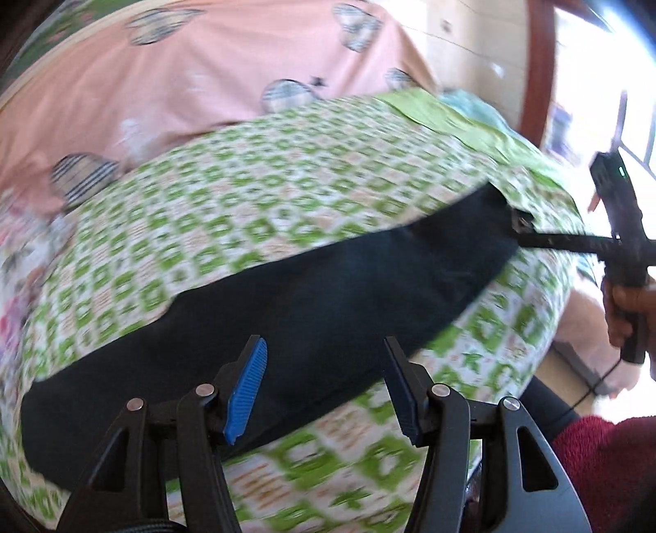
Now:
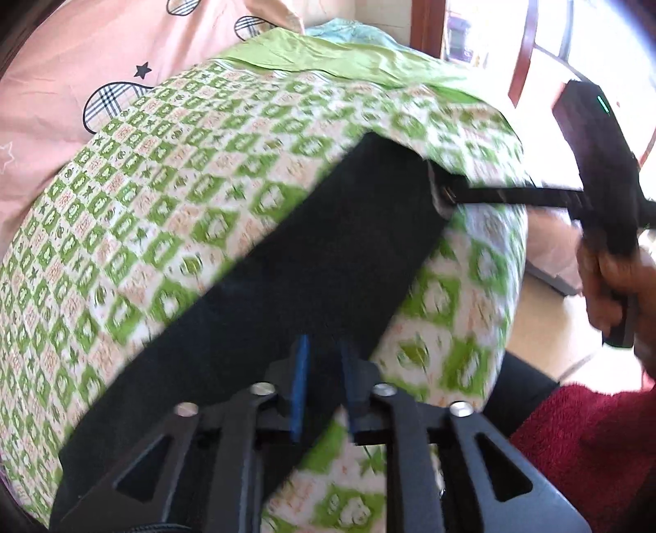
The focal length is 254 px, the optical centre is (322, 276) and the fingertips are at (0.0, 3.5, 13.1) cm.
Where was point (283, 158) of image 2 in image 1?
[436, 186]
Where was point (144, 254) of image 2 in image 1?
[331, 204]
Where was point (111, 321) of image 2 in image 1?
[292, 230]
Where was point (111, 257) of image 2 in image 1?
[295, 197]
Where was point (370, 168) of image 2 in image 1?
[482, 205]
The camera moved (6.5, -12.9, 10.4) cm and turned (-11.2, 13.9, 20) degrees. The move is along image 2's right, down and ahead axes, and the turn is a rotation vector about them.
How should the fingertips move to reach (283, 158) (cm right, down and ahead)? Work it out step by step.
Same point in image 1: (436, 186)
Lens distortion: too large to triangulate
Depth by eye ≈ 24.2 cm
Right of the camera ≈ -4.0 cm
Down from the camera ≈ -12.3 cm
Offset = (right, down, depth) − fingertips = (-4.0, -12.3, 24.2) − (0.0, 3.5, 13.1) = (-4.0, -15.8, 11.1) cm
Between the fingers? no
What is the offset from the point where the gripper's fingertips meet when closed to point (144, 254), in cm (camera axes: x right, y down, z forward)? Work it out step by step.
Same point in image 1: (331, 204)
Lens distortion: noticeable, but triangulation still works here
Without the rotation = (331, 204) rotated by (11.2, -13.9, -20) degrees = (230, 156)
Shift in y = 156 − 254 = -98 px
Pixels from centre = 156 − 276 = -120 px
Depth = (focal length × move down − pixels from centre × move ahead) ÷ shift = (254 × (-12.9) − (-120) × 10.4) ÷ (-98) = (-3276.6 − (-1248)) ÷ (-98) = -2028.6 ÷ (-98) = 20.7 cm
Right of the camera ≈ -17.7 cm
Down from the camera ≈ -2.2 cm
Offset = (right, down, depth) − fingertips = (-17.7, -2.2, 20.7) − (0.0, 3.5, 13.1) = (-17.7, -5.7, 7.6) cm
Between the fingers? no
